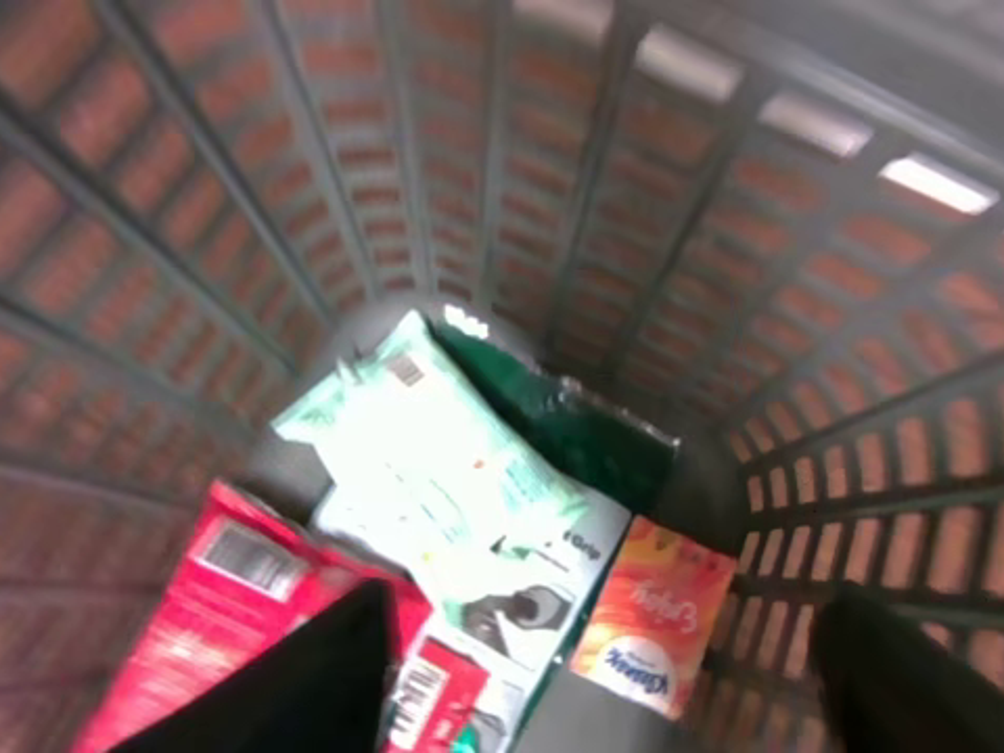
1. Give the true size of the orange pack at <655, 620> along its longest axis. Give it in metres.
0.075 metres
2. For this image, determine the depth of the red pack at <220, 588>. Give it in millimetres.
273 millimetres
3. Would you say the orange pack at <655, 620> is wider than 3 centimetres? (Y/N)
Y
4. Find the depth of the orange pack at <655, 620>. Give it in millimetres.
309 millimetres
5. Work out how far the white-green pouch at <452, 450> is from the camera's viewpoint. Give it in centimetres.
30.8 centimetres
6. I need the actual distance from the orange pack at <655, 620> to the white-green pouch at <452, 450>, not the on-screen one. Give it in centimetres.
12.0 centimetres
